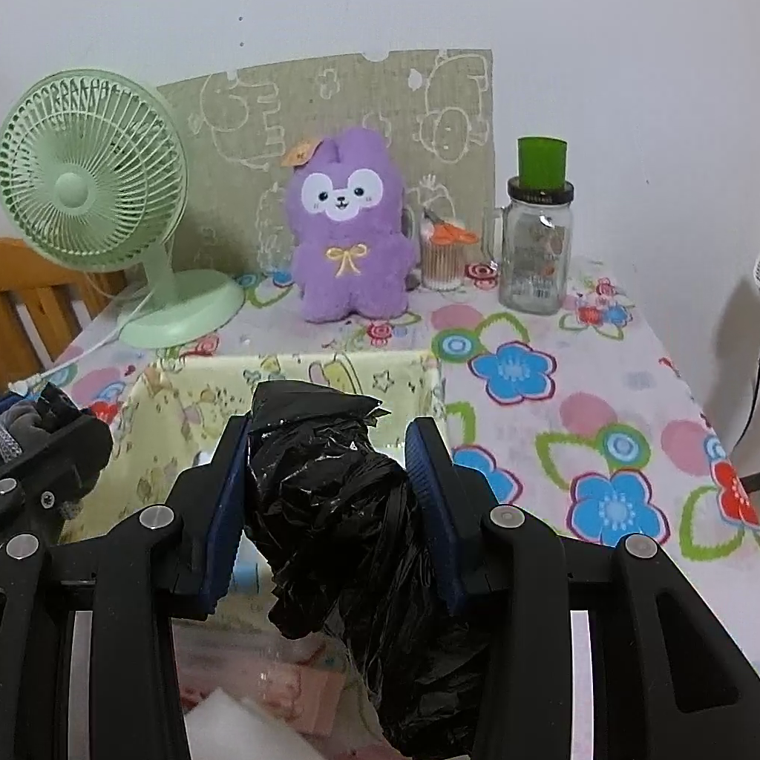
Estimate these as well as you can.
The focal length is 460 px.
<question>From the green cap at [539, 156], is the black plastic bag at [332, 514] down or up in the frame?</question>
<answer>down</answer>
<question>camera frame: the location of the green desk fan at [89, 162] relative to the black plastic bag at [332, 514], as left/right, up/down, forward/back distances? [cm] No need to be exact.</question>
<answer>left: 22, up: 18, forward: 26</answer>
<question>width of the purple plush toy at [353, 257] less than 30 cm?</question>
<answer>Yes.</answer>
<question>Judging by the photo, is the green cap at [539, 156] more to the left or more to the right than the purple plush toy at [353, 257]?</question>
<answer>right</answer>
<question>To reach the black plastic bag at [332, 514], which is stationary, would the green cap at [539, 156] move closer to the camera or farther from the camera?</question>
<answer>closer</answer>
